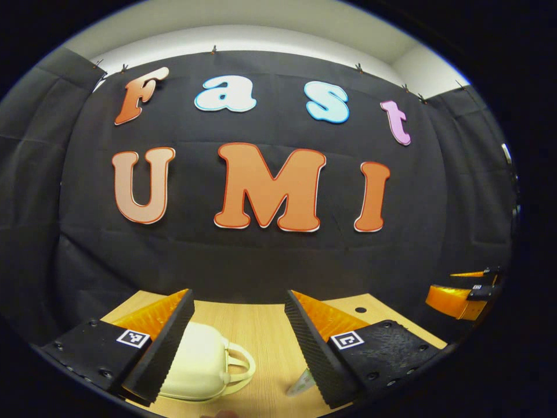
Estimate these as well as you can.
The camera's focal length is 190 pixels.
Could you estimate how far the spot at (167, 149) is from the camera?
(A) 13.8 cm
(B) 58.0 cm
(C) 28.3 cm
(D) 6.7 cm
B
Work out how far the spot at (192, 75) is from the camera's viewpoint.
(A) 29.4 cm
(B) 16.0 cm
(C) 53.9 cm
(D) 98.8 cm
C
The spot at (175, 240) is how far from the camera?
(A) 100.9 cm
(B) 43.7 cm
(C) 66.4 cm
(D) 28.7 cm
C
